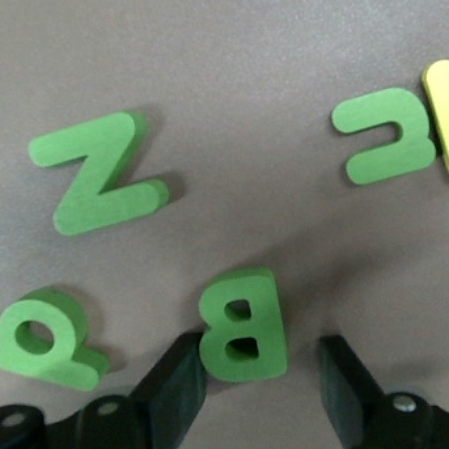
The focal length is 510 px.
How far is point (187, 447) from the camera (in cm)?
15.7
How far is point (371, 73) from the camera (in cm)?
14.0
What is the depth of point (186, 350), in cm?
14.5
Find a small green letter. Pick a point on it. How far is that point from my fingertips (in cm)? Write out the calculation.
Where the fingertips would meet: at (262, 356), depth ~ 16.4 cm
Small green letter: at (242, 343), depth ~ 15.0 cm
Ahead = object depth - fingertip depth = 15.0 - 16.4 = -1.4 cm
Right of the fingertips ~ -0.5 cm
Down from the fingertips ~ -0.9 cm
Total distance = sqrt(ahead**2 + right**2 + down**2) = sqrt((-1.4)**2 + (-0.5)**2 + (-0.9)**2) = 1.7 cm
